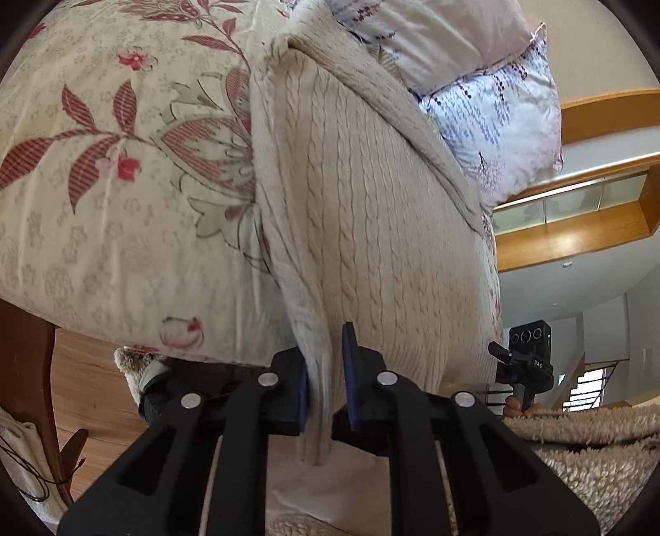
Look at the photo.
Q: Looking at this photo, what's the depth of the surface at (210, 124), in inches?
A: Approximately 4.2 in.
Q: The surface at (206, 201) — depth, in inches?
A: 4.0 in, roughly.
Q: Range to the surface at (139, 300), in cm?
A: About 7.5 cm.
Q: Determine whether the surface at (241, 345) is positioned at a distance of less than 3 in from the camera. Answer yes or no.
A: No
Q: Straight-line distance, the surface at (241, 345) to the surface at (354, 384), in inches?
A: It comes to 2.0 in.
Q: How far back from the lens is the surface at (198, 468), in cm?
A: Depth: 4.6 cm.
